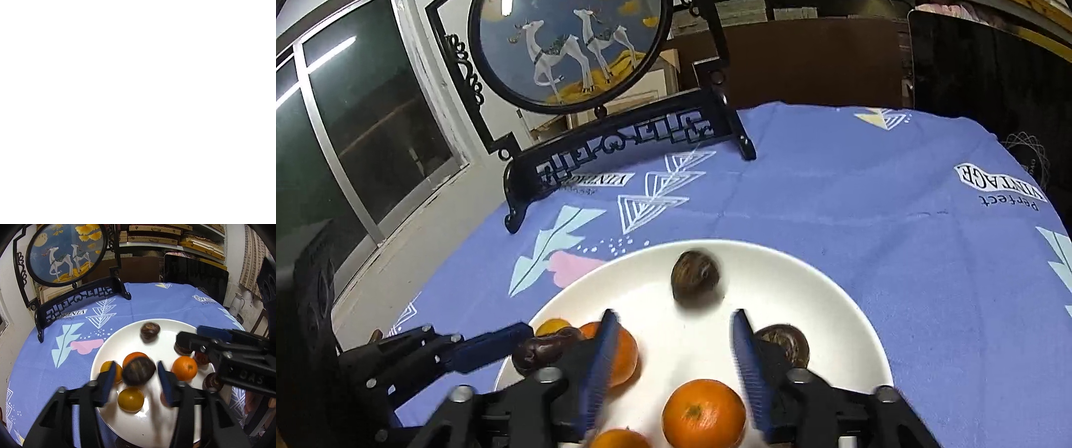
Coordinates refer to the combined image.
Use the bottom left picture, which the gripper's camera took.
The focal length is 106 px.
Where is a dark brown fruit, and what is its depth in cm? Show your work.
Location: (138, 371)
Edges: (128, 362), (148, 381)
Size in the image = √((148 − 128)² + (381 − 362)²) = 28 px
True size ≈ 2.9 cm
Distance = focal length × true size ÷ size in the image = 106 × 2.9 ÷ 28 = 11.0 cm
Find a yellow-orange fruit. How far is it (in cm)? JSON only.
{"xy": [130, 399], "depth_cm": 11.8}
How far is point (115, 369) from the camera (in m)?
0.11
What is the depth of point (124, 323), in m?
0.29
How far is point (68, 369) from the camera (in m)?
0.19
